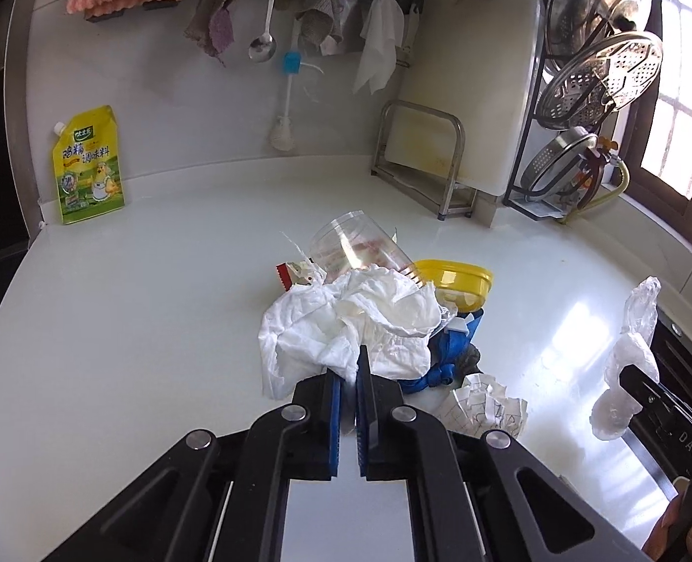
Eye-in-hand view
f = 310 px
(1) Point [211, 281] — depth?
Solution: 28.5 centimeters.
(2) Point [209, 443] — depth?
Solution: 6.4 centimeters.
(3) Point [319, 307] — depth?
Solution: 11.0 centimeters.
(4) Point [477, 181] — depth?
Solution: 39.8 centimeters.
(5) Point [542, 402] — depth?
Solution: 21.0 centimeters.
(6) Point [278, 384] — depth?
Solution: 10.1 centimeters.
